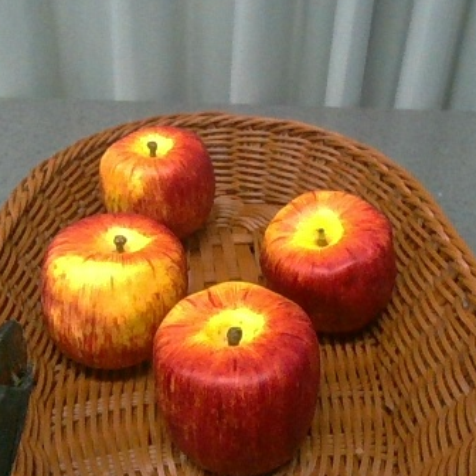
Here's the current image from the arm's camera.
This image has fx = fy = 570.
Aligning the TCP with the basket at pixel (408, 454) requires a shift to the right.
Ignoring sideways offset, the apple at pixel (235, 349) is ahead of the fingertips along the gripper's axis by 7.5 cm.
To be level with the basket, the gripper must still advance 7.0 cm.
In the wrist view, the vertical jog that puts the tool tip in line with the apple at pixel (235, 349) is 7.8 cm down.
